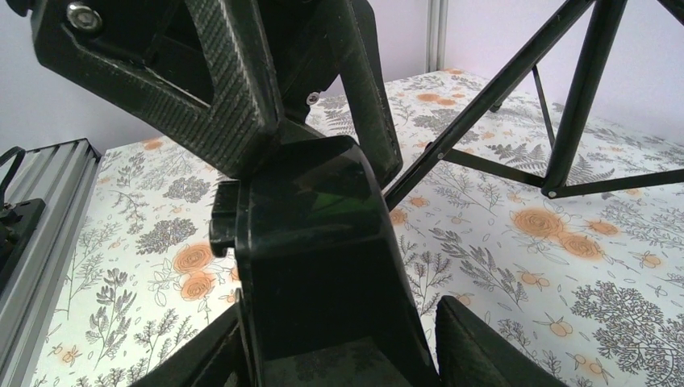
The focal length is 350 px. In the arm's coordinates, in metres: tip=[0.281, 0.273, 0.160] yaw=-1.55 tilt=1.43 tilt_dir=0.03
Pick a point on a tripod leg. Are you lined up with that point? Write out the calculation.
Tripod leg: at (604, 23)
Spot straight below the gripper: (350, 319)
Gap right in the picture ≈ 0.183 m
Gap up in the picture ≈ 0.215 m
Picture right, in the arm's axes = (cos(yaw), sin(yaw)) = (cos(-1.55), sin(-1.55)) = (0.021, -1.000)
Picture up, in the arm's axes = (-sin(yaw), cos(yaw)) = (1.000, 0.021)
Move = gap right × picture right + gap up × picture up = 0.183 × (0.021, -1.000) + 0.215 × (1.000, 0.021) = (0.219, -0.178) m
Goal = tip + move = (0.281, 0.273) + (0.219, -0.178) = (0.500, 0.095) m
Length of the move = √(0.219² + (-0.178)²) = 0.282 m
Lined up (within 0.02 m)? 0.282 ≥ 0.02, so no
